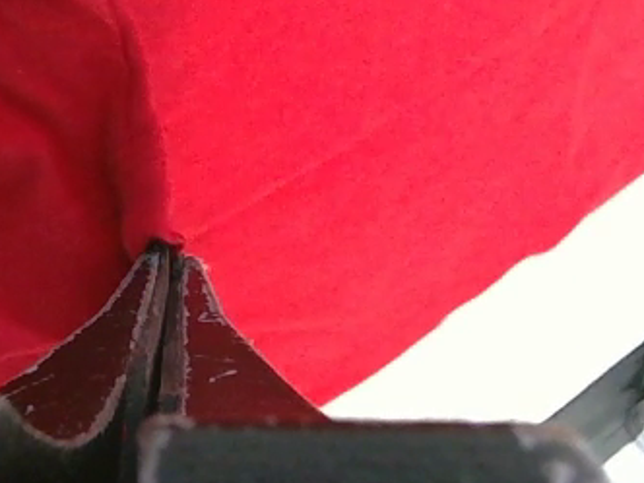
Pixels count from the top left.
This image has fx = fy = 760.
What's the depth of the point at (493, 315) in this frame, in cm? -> 36.8 cm.
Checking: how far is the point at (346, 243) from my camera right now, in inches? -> 10.1 in.
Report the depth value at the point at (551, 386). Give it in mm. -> 472 mm.
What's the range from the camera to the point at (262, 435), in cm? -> 3.4 cm.
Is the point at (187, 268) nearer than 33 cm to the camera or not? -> Yes.
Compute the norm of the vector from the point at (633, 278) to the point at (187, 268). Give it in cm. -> 38.7 cm.
